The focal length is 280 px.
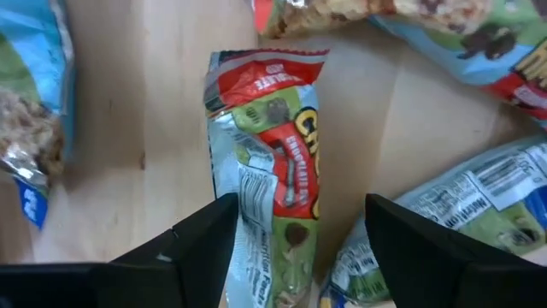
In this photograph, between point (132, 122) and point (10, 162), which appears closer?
point (10, 162)

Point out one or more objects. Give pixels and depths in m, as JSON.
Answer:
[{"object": "worktop", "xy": [138, 112], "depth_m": 0.096}, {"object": "red-multicoloured bar", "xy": [269, 172], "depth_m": 0.084}]

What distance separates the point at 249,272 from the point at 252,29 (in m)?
0.084

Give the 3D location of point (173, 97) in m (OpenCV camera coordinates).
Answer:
(-0.035, -0.020, 0.095)

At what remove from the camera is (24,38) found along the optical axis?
0.234 ft

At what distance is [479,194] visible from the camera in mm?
99

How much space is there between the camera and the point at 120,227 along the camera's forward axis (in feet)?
0.355

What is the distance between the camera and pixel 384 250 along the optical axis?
0.089 meters

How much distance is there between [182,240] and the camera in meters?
0.068

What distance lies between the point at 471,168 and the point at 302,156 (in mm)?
70

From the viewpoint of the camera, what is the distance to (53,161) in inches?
3.08

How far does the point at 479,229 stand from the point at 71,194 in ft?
0.488

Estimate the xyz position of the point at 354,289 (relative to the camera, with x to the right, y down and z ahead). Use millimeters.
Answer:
(28, 47, 98)

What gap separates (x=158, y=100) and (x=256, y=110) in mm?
39

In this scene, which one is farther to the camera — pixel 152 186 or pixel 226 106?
pixel 152 186

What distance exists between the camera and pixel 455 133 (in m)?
0.107

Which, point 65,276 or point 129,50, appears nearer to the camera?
point 65,276

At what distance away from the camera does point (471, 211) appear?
0.098 metres
